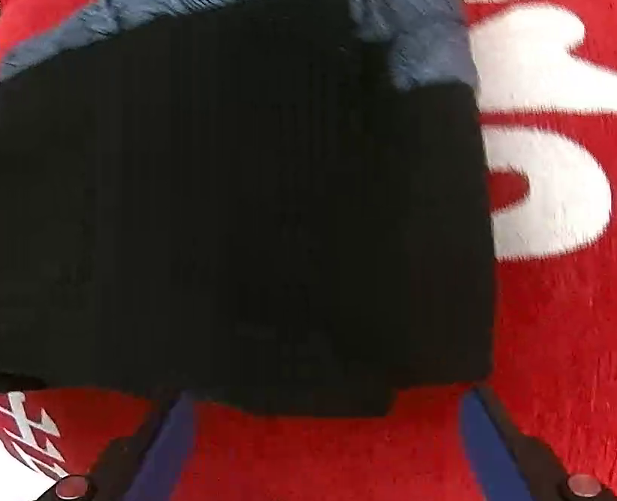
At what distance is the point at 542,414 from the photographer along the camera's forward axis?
0.19 m

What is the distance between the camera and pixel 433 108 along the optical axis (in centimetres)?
16.8

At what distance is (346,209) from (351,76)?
52mm

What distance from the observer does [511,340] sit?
0.645ft

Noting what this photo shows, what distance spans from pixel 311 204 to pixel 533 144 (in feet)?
0.38

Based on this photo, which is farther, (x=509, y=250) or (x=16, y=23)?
(x=16, y=23)

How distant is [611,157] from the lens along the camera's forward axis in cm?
18.7

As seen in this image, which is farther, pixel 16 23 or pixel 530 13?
pixel 16 23

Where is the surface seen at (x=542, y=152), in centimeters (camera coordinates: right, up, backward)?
(11.2, 4.9, -19.8)

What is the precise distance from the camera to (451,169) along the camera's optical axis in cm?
16.7

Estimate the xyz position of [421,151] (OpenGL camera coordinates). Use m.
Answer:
(0.042, 0.038, -0.167)

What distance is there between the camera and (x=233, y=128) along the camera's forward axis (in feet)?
0.59

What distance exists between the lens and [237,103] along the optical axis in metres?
0.18

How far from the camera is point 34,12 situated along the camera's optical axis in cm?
36.1

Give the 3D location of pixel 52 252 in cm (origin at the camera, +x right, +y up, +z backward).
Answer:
(-13.1, 0.1, -21.1)

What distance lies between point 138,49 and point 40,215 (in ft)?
0.32

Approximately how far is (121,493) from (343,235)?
0.385ft

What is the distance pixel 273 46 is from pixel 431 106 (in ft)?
0.22

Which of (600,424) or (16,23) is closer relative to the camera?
(600,424)

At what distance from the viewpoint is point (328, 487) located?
0.23 metres

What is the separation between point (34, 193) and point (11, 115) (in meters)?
0.06
